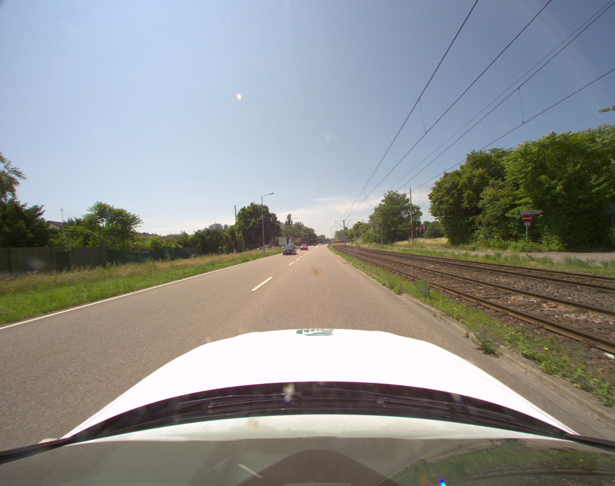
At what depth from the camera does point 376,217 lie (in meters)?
62.2

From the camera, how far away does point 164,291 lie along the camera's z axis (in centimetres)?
813

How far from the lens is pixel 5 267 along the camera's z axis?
13.4 m

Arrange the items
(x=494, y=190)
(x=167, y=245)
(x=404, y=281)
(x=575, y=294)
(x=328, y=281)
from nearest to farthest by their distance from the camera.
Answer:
(x=575, y=294) → (x=404, y=281) → (x=328, y=281) → (x=494, y=190) → (x=167, y=245)

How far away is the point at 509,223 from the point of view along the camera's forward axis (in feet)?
72.5

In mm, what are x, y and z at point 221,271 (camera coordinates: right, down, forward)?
(-5569, 1829, 14191)

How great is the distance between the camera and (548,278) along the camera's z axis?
24.0 ft

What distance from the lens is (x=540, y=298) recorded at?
5514 millimetres

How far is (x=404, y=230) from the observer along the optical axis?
4979 cm

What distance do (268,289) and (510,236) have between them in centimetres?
2500

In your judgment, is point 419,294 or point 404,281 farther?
point 404,281

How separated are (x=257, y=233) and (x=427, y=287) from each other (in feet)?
243

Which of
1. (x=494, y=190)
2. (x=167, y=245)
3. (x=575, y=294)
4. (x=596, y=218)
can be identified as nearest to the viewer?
(x=575, y=294)

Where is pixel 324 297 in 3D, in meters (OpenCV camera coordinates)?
(0.35, 1.53, 6.39)

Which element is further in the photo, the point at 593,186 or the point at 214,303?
the point at 593,186

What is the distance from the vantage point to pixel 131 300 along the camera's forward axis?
6.83 m

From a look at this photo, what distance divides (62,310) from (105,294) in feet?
4.53

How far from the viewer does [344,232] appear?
61.5m

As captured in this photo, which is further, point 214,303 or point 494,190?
point 494,190

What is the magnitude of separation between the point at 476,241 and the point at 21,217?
40.5 m

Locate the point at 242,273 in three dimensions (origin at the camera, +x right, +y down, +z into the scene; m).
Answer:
(-3.95, 1.75, 13.06)

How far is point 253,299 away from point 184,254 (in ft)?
94.7

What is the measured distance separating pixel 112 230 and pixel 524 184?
35.2 m
